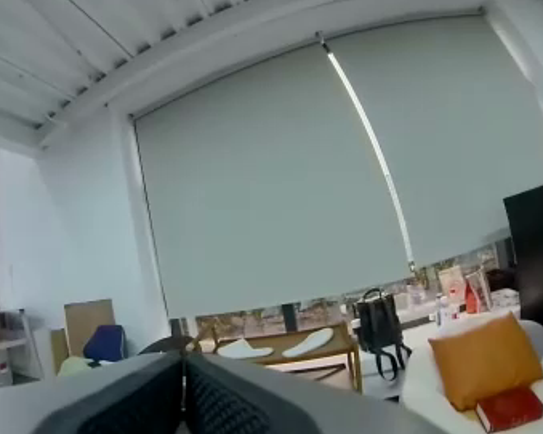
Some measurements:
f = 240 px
(1) Camera-to-pixel (x=391, y=96) range (feet)? Round it. Digits only.
Solution: 6
(2) How far from pixel (x=292, y=162) is pixel (x=220, y=321) (feet)? Round it. Digits only.
Solution: 5
(3) Which of these two is further from the camera: pixel (x=321, y=290), pixel (x=220, y=321)?
Solution: pixel (x=220, y=321)
(4) How much distance separates the camera from pixel (x=69, y=202) (feet)? Round it. Digits only.
Solution: 6
